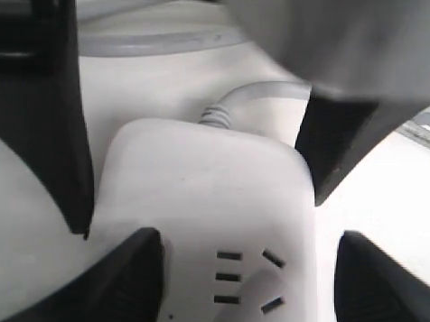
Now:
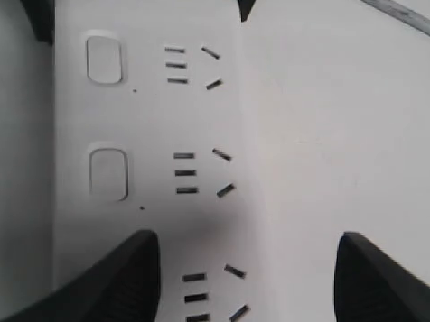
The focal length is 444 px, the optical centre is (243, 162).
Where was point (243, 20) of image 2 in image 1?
[317, 205]
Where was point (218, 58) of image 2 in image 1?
[283, 268]
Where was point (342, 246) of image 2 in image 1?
on the gripper
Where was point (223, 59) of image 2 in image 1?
[289, 270]
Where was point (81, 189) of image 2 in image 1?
out of view
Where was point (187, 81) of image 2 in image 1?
[240, 303]
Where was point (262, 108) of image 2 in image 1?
[331, 308]
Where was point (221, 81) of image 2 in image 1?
[284, 302]
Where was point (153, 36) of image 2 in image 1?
[206, 240]
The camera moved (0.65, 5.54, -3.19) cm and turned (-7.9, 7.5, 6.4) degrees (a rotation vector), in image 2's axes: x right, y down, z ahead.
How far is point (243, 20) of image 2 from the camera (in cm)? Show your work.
Same point in image 1: (317, 205)
Lens distortion: small
Without the rotation = (317, 205) rotated by (7.9, -7.5, -6.4) degrees = (259, 138)
Shift in y = 138 - 20 = 118 px
Pixels from centre = 138 - 162 = -24 px
Depth = (focal length * move down - pixels from centre * move ahead) / shift = (444 * 5.54 - (-24) * (-3.19)) / 118 = (2459.76 - 76.56) / 118 = 2383.2 / 118 = 20.2 cm
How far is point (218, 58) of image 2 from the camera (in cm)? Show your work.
Same point in image 1: (283, 268)
Lens distortion: small
Without the rotation = (283, 268) rotated by (7.9, -7.5, -6.4) degrees = (232, 203)
Shift in y = 203 - 58 = 145 px
Pixels from centre = 203 - 162 = 41 px
Depth = (focal length * move down - pixels from centre * move ahead) / shift = (444 * 5.54 - 41 * (-3.19)) / 145 = (2459.76 - (-130.79)) / 145 = 2590.55 / 145 = 17.9 cm
